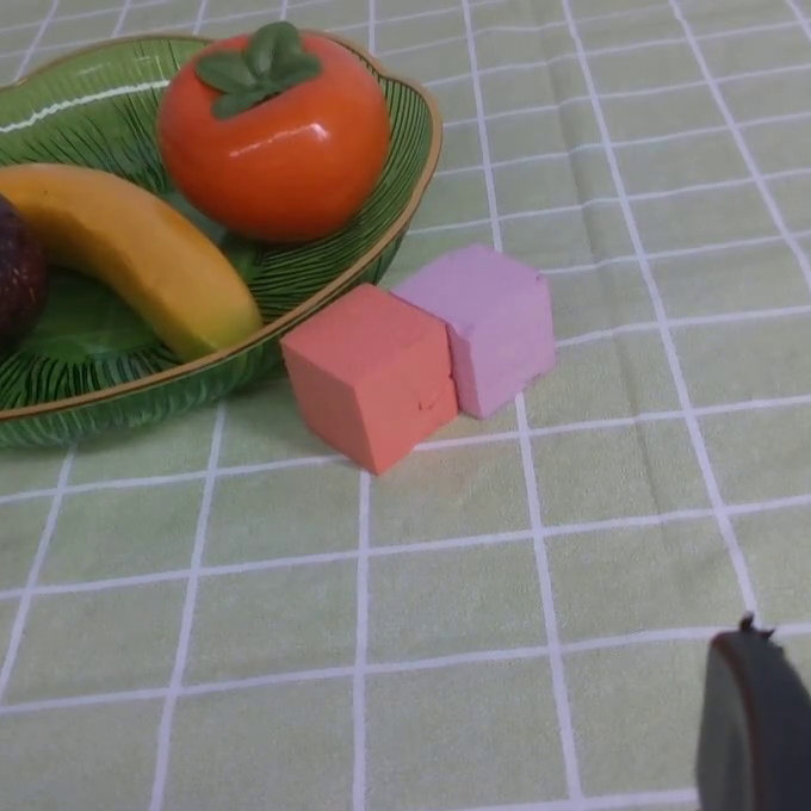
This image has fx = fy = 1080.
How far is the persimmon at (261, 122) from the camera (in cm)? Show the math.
True span ≈ 7.9 cm
Edge pixels: (177, 72), (372, 189)
Span in the image = √((372 - 177)² + (189 - 72)²) = 227 px
Depth = focal length × true span / span in the image = 1080 × 7.9 / 227 = 37.6 cm
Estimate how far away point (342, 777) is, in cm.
24.4
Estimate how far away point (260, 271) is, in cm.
39.8
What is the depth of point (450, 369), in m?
0.313
